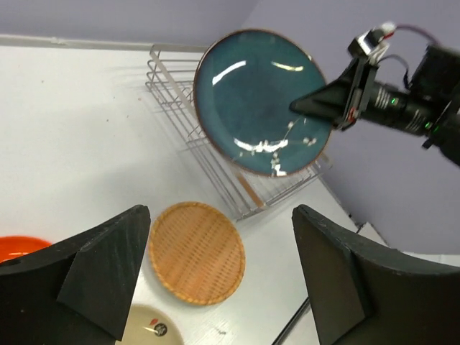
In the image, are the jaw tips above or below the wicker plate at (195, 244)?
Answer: above
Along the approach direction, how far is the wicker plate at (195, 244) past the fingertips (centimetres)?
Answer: 13.3 cm
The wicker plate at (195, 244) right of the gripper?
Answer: no
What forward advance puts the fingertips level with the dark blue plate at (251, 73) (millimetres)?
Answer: 279 mm
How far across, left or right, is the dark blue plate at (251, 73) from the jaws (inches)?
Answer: 1.4 in right
